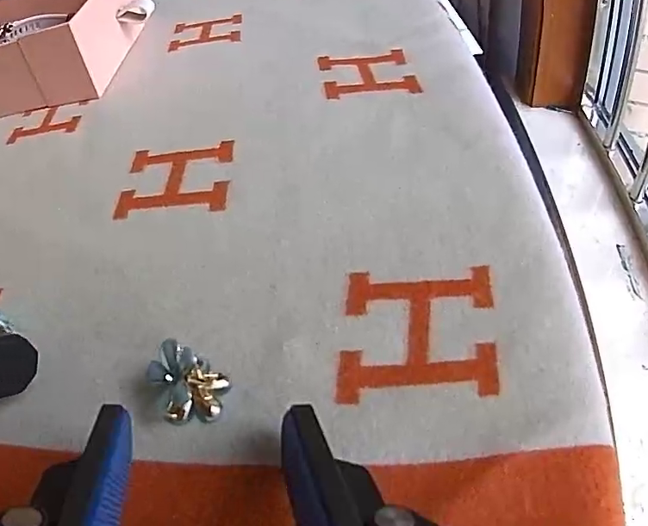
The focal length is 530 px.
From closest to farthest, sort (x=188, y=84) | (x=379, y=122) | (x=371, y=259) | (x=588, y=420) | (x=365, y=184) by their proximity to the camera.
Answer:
(x=588, y=420), (x=371, y=259), (x=365, y=184), (x=379, y=122), (x=188, y=84)

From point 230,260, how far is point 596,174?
28.59 inches

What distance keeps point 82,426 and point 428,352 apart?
0.101m

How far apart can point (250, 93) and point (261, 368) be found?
151 millimetres

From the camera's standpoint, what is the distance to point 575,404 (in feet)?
0.429

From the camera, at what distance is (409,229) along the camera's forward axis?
0.582ft

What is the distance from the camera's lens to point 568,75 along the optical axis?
0.788 m

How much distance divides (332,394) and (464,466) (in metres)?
0.041

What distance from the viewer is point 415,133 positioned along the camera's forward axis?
0.213m

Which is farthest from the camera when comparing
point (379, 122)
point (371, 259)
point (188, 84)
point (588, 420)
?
point (188, 84)

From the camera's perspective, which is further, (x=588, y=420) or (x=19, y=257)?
(x=19, y=257)

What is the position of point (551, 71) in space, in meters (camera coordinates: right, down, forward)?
(0.397, -0.316, 0.789)

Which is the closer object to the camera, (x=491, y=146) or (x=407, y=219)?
(x=407, y=219)

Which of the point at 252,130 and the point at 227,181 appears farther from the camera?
the point at 252,130

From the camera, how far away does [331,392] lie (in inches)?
5.49

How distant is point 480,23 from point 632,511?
90.9 cm

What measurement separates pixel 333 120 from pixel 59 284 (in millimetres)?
132

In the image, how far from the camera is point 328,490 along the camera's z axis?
86mm

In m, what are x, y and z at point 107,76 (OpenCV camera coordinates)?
(-0.120, -0.110, 0.271)

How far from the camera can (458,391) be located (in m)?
0.137

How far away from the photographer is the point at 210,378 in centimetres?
14.0

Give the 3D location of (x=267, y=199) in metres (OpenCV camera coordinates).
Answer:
(-0.020, -0.023, 0.192)

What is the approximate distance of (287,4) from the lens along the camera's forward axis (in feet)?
1.054
